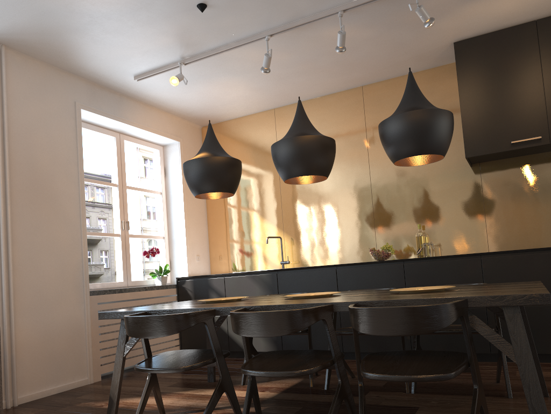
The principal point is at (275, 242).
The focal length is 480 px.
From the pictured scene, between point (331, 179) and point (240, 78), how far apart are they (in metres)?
1.44

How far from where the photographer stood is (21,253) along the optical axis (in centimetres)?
375

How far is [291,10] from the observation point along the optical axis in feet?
11.7

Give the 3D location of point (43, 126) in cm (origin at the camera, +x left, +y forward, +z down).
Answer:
(197, 404, -99)

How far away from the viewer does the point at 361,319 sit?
1959 mm

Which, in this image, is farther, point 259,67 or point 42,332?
point 259,67

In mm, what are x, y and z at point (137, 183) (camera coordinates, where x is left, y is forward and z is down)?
(6452, 22243, -2792)

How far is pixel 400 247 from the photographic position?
490 centimetres

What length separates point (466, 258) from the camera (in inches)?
156

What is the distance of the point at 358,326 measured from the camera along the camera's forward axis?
1982mm

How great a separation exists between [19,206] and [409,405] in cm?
323

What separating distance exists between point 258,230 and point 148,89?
1.98 m

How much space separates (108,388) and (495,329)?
299cm

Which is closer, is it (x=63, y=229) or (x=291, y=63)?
(x=63, y=229)

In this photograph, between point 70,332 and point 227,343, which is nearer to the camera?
point 70,332

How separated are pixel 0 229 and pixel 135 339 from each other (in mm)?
1533

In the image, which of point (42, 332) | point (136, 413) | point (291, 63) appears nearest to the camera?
point (136, 413)

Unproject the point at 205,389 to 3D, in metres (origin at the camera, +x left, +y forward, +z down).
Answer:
(0.53, 3.64, 1.12)

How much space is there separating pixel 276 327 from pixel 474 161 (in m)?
3.25

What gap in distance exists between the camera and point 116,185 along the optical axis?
5040 millimetres

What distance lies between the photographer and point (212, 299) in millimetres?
3396

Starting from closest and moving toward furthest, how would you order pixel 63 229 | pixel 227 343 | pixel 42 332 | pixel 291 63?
pixel 42 332 → pixel 63 229 → pixel 291 63 → pixel 227 343

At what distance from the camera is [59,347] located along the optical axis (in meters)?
3.97
